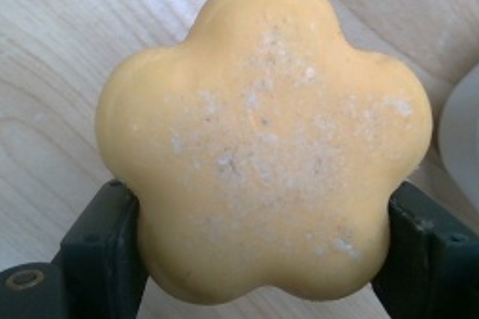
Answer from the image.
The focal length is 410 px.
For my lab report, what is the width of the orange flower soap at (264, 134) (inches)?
2.3in.
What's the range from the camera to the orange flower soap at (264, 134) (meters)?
0.070m.
